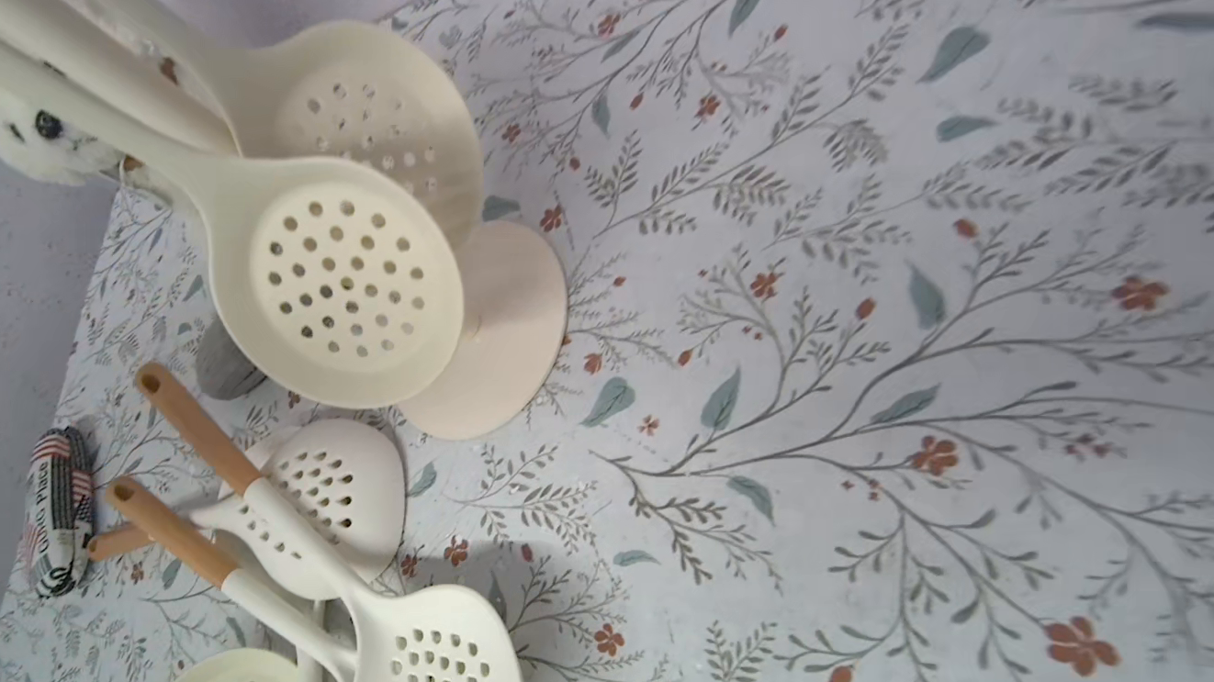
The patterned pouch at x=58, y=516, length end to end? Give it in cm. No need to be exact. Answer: 16 cm end to end.
